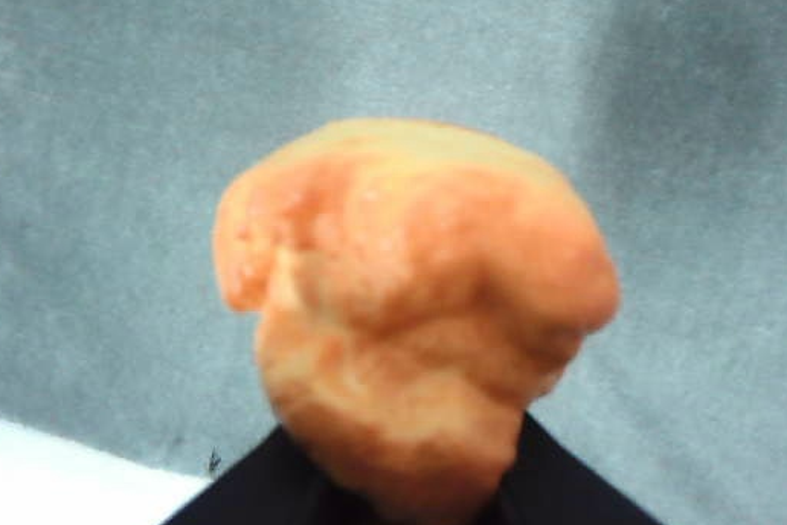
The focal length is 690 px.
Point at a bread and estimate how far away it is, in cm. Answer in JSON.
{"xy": [415, 310], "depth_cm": 7.2}
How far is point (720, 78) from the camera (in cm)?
24.0
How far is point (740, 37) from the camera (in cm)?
23.8
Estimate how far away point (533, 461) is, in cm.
8.1
